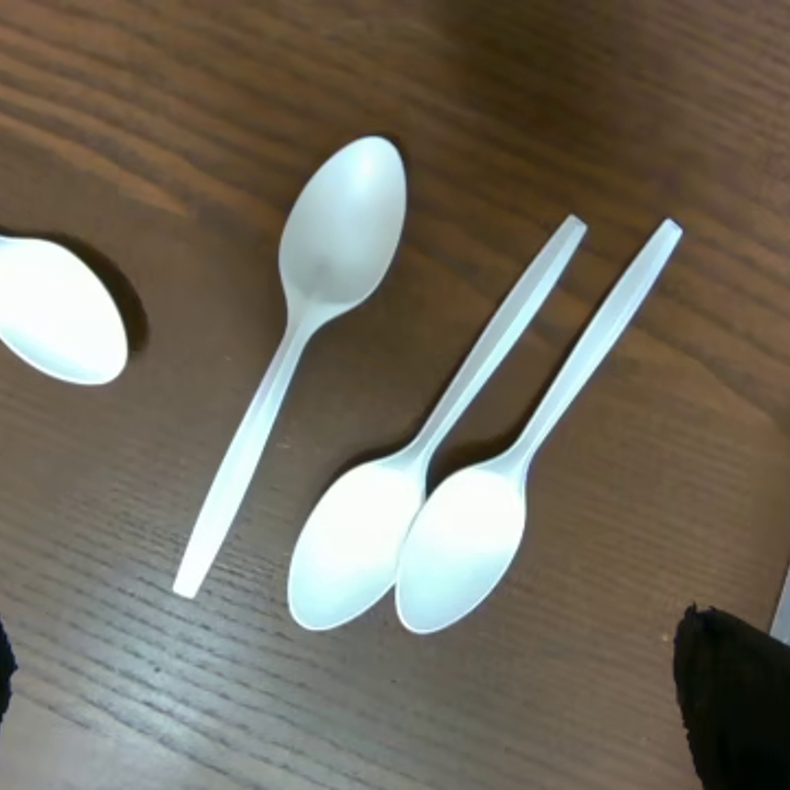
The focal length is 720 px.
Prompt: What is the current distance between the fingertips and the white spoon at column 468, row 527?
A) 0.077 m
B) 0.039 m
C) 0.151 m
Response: C)

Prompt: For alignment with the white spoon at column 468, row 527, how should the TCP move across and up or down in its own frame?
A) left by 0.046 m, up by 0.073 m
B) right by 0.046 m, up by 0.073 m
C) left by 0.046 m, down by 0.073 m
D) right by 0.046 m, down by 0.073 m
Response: D)

